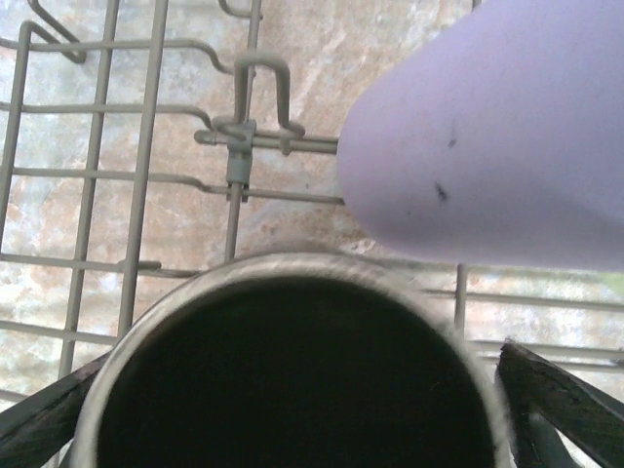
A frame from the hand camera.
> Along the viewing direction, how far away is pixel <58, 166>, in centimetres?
20.8 cm
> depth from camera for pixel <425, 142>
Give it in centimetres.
9.3 cm
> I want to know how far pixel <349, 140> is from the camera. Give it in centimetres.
14.8 cm
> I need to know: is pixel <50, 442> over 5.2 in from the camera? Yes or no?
no
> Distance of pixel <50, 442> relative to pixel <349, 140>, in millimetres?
125 mm
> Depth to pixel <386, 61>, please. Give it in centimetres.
22.3 cm
